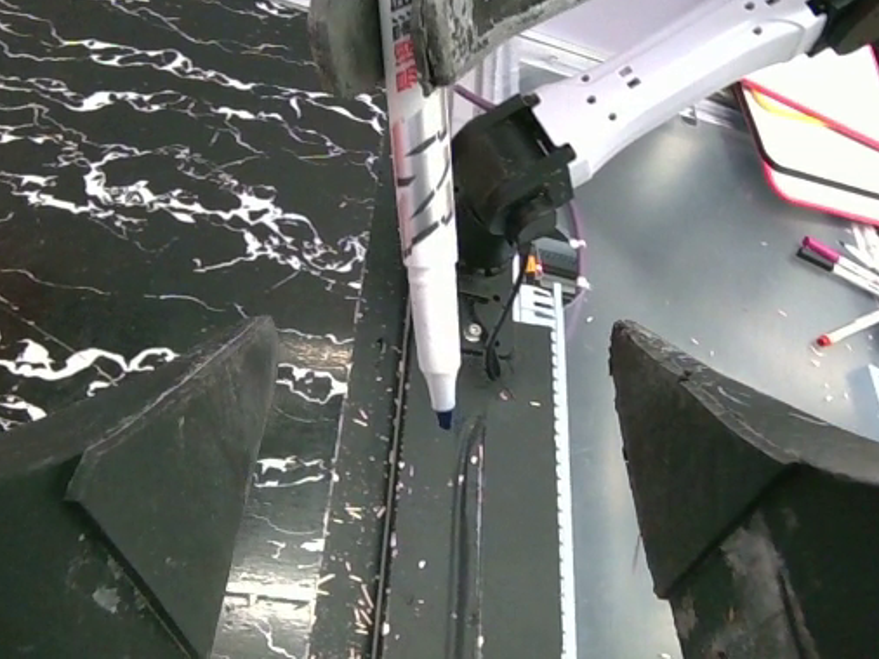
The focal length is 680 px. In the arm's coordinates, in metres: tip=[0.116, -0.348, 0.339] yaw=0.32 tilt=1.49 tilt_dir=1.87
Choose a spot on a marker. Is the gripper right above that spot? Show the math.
Marker: pixel (419, 129)
Spot straight below the gripper: (274, 579)
Gap right in the picture: about -0.018 m, ignoring height (the point only appears right of the landing spot because of the viewpoint)
Gap up in the picture: about 0.011 m
Picture right, in the arm's axes = (cos(yaw), sin(yaw)) = (cos(0.32), sin(0.32)) = (0.949, 0.315)
Picture up, in the arm's axes = (-sin(yaw), cos(yaw)) = (-0.315, 0.949)
Move = gap right * picture right + gap up * picture up = -0.018 * (0.949, 0.315) + 0.011 * (-0.315, 0.949) = (-0.021, 0.005) m
Target = tip + move = (0.116, -0.348) + (-0.021, 0.005) = (0.095, -0.343) m
Length of the move = sqrt((-0.021)^2 + 0.005^2) = 0.022 m
Lined up (within 0.02 m)? 0.022 >= 0.02, so no
